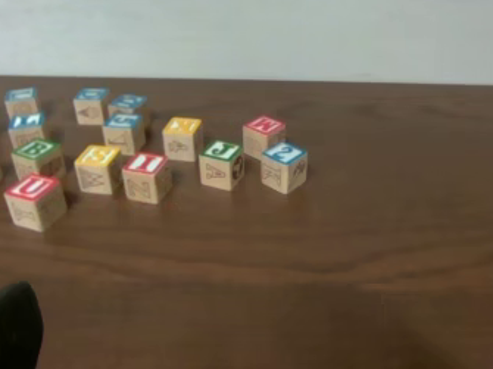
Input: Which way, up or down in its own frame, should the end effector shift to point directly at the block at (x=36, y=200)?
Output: Down
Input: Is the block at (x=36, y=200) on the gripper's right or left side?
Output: Left
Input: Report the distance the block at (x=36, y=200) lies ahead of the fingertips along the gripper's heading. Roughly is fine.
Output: 23 centimeters
